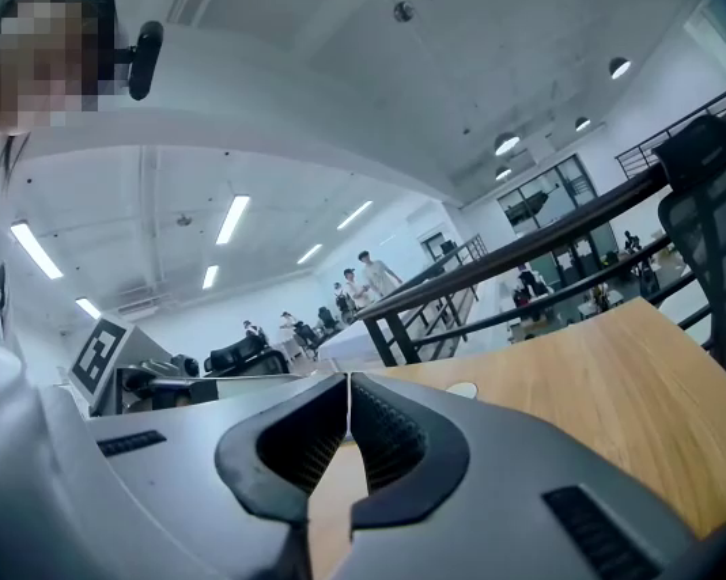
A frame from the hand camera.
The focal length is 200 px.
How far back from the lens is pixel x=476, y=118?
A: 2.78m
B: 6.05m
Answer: A
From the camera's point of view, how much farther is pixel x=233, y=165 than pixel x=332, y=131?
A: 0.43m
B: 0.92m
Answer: B
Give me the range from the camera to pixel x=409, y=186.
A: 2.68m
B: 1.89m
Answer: A
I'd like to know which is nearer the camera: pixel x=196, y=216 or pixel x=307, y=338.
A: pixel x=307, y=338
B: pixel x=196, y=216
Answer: B
